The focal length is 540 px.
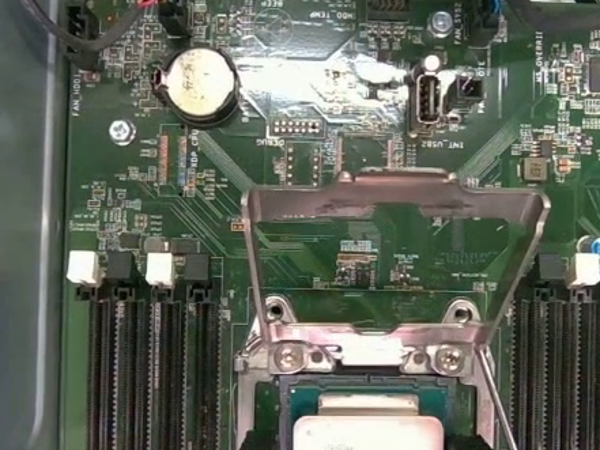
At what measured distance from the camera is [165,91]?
0.163 metres

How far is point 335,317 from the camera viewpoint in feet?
0.527

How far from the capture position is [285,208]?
162 mm

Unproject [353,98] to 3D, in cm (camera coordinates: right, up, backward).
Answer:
(1.6, 3.8, -16.5)

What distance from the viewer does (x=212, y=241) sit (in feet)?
0.536

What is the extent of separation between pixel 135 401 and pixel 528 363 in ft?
0.387

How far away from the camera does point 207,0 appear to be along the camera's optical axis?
16.8 centimetres

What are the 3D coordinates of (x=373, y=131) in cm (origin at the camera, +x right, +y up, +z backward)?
(2.3, 2.8, -16.4)

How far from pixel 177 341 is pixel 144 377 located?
1.4 centimetres

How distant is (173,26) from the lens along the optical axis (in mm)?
163

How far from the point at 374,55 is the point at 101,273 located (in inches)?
4.04

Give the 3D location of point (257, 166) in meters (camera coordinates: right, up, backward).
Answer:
(-0.012, 0.018, -0.165)

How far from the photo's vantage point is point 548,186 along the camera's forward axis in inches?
6.34

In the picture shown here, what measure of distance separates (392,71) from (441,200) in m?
0.042

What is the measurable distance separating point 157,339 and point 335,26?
0.355 ft

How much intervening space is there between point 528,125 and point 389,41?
5.0cm

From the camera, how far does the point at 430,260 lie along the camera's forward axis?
0.528ft

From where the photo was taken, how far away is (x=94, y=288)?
15.4 cm
